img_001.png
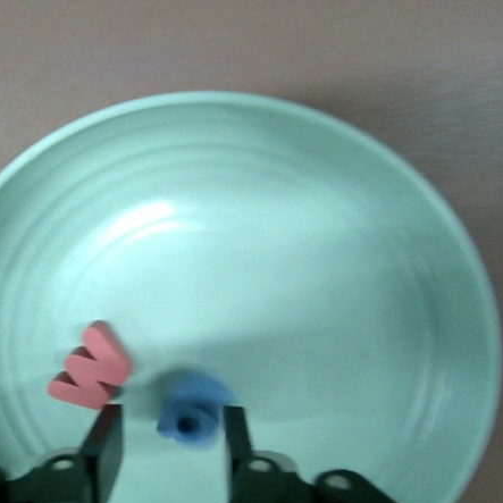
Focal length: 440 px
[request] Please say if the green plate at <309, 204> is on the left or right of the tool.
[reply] right
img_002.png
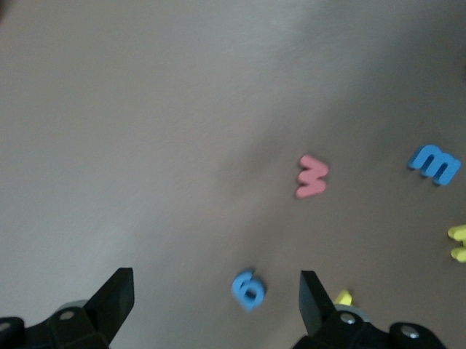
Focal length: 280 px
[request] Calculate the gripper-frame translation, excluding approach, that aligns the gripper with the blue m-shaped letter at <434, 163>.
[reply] 18.1 cm to the right; 6.7 cm up
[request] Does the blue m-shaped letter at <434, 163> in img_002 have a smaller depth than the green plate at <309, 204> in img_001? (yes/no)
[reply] no
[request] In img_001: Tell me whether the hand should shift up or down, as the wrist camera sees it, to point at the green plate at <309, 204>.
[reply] up
